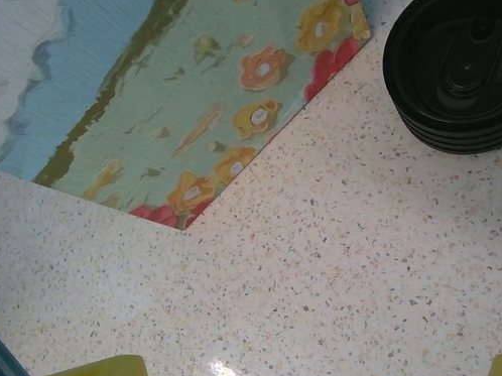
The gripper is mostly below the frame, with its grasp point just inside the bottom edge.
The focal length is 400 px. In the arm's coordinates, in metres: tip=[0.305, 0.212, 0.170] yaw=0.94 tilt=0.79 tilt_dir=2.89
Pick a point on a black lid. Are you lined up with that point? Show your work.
Black lid: at (474, 56)
Where the gripper would land if it went straight down: (409, 348)
Gap right in the picture ≈ 0.052 m
Gap up in the picture ≈ 0.157 m
Picture right, in the arm's axes = (cos(yaw), sin(yaw)) = (cos(0.94), sin(0.94)) = (0.590, 0.808)
Picture up, in the arm's axes = (-sin(yaw), cos(yaw)) = (-0.808, 0.590)
Move = gap right · picture right + gap up · picture up = 0.052 · (0.590, 0.808) + 0.157 · (-0.808, 0.590) = (-0.096, 0.135) m
Target = tip + move = (0.305, 0.212) + (-0.096, 0.135) = (0.209, 0.347) m
Distance to move = √((-0.096)² + 0.135²) = 0.166 m
Lined up (within 0.02 m)? 0.166 ≥ 0.02, so no
